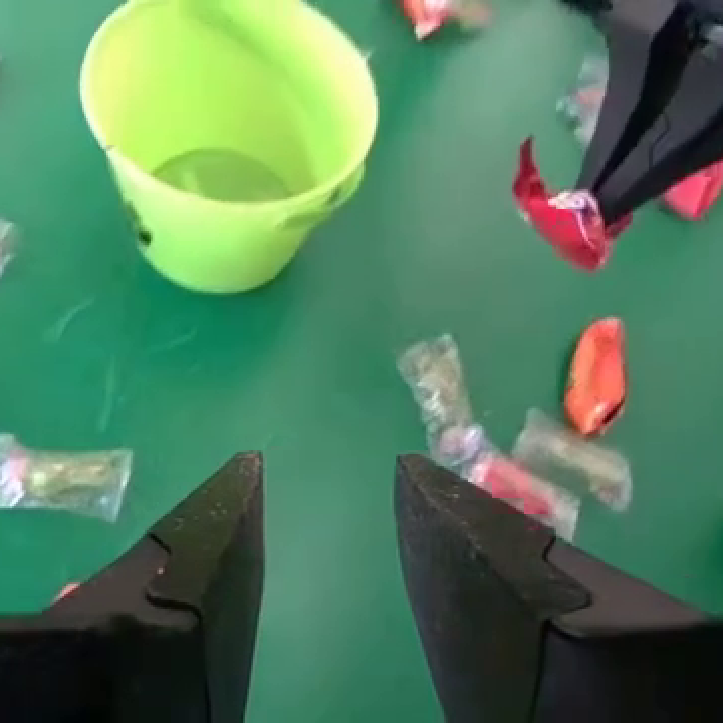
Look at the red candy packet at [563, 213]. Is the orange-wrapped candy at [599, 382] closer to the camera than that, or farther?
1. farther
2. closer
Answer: 1
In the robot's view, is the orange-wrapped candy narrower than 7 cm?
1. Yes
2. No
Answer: 1
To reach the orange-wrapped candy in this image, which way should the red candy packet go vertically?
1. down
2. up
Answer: 1
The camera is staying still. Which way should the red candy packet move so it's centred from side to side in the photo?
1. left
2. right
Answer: 1
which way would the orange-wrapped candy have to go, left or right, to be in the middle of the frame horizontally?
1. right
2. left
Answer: 2
